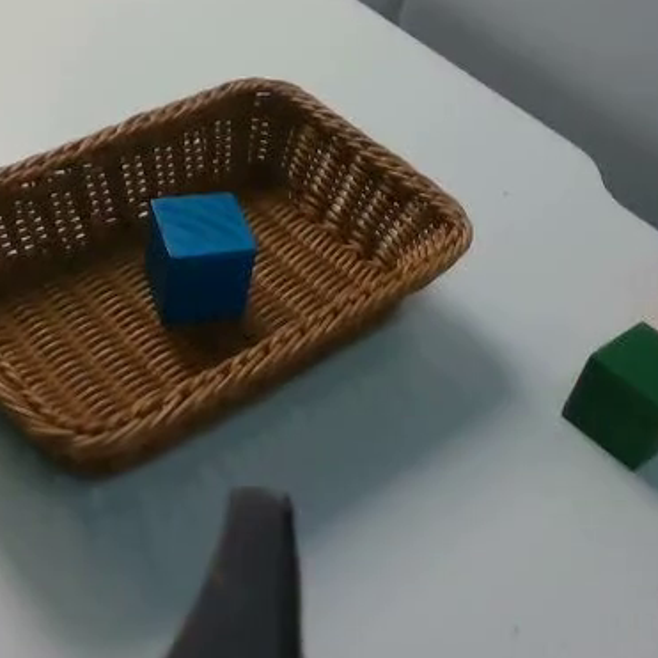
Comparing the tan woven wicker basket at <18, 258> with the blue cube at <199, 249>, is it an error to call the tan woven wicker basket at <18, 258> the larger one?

no

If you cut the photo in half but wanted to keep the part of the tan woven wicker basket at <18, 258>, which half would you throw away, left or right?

right

